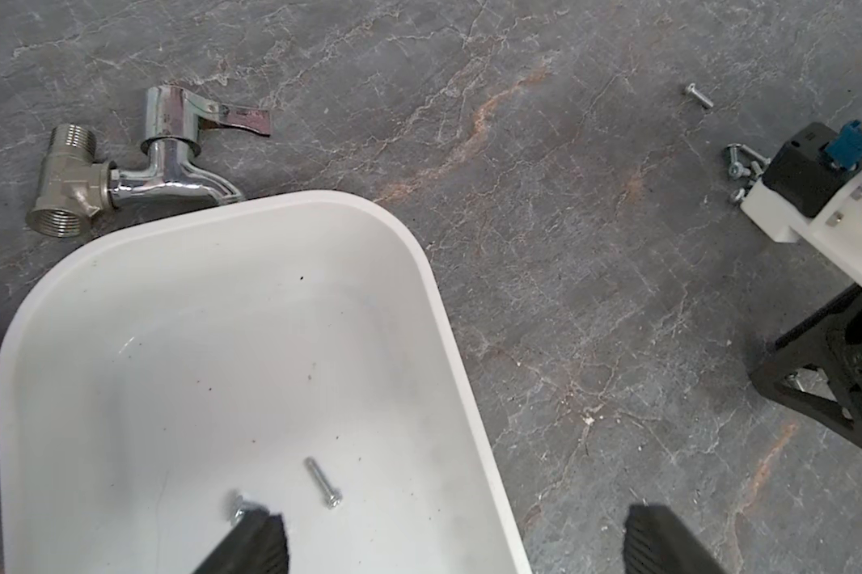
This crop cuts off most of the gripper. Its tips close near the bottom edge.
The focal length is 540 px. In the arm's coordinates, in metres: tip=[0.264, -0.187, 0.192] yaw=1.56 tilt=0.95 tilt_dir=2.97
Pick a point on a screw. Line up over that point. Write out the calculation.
Screw: at (330, 495)
Going straight down, the gripper lands at: (366, 532)
Offset right in the picture ≈ -0.017 m
Offset up in the picture ≈ 0.015 m
Picture right, in the arm's axes = (cos(yaw), sin(yaw)) = (cos(1.56), sin(1.56)) = (0.011, 1.000)
Picture up, in the arm's axes = (-sin(yaw), cos(yaw)) = (-1.000, 0.011)
Move = offset right × picture right + offset up × picture up = -0.017 × (0.011, 1.000) + 0.015 × (-1.000, 0.011) = (-0.015, -0.017) m
New position = tip + move = (0.264, -0.187) + (-0.015, -0.017) = (0.249, -0.204) m
Length of the move = √((-0.015)² + (-0.017)²) = 0.023 m
Already lined up (within 0.02 m)? 0.023 ≥ 0.02, so no
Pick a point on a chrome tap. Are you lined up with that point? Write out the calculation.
Chrome tap: at (82, 187)
Going straight down, the gripper lands at: (366, 532)
Offset right in the picture ≈ -0.148 m
Offset up in the picture ≈ 0.141 m
Picture right, in the arm's axes = (cos(yaw), sin(yaw)) = (cos(1.56), sin(1.56)) = (0.011, 1.000)
Picture up, in the arm's axes = (-sin(yaw), cos(yaw)) = (-1.000, 0.011)
Move = offset right × picture right + offset up × picture up = -0.148 × (0.011, 1.000) + 0.141 × (-1.000, 0.011) = (-0.143, -0.146) m
New position = tip + move = (0.264, -0.187) + (-0.143, -0.146) = (0.121, -0.333) m
Length of the move = √((-0.143)² + (-0.146)²) = 0.204 m
Lined up (within 0.02 m)? 0.204 ≥ 0.02, so no
